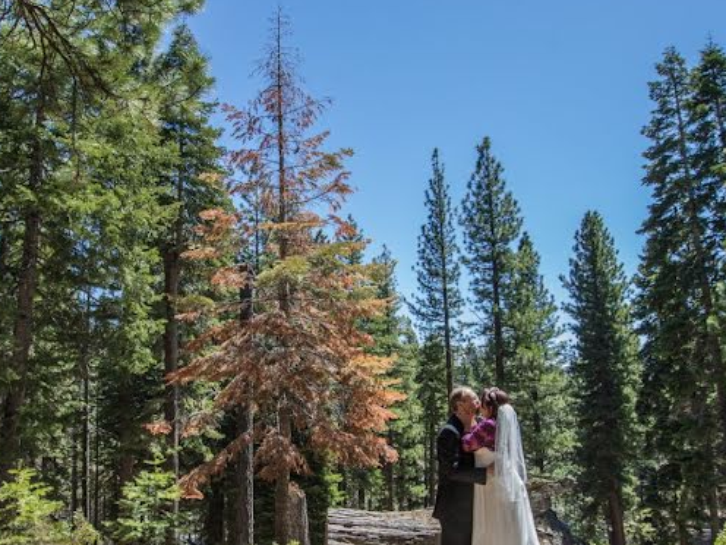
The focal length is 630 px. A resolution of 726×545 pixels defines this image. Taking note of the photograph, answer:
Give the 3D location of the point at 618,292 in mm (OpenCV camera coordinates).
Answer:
(12264, 1005, 31108)

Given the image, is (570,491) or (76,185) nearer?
(76,185)

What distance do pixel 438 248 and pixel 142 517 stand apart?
1921 centimetres

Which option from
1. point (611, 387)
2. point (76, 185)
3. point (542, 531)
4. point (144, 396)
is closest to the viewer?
point (76, 185)

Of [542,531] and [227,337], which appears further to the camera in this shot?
[542,531]

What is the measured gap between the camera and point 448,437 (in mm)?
5603

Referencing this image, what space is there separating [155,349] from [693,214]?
18768 millimetres

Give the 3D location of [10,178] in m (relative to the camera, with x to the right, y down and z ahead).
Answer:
(-6.71, -1.78, 11.74)

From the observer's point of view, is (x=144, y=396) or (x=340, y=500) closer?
(x=144, y=396)

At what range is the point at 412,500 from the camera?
40.7 meters

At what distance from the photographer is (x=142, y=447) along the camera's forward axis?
18822 mm

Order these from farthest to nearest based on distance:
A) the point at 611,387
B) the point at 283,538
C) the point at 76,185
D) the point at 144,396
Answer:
1. the point at 611,387
2. the point at 144,396
3. the point at 283,538
4. the point at 76,185

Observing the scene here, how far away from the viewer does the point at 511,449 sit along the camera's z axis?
5.47 meters

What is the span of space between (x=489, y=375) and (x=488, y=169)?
9.24 m

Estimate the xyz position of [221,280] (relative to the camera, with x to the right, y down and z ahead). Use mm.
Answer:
(-2986, 185, 13133)

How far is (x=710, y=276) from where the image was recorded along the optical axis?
21129 millimetres

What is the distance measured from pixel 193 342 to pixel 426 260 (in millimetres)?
17707

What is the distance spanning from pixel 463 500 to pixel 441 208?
24424mm

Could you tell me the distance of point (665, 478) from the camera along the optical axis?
2642 centimetres

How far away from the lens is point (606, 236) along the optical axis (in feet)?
106

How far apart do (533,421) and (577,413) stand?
2.02 m

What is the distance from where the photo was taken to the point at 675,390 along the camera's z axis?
2247 cm

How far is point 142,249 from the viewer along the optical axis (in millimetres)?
14755
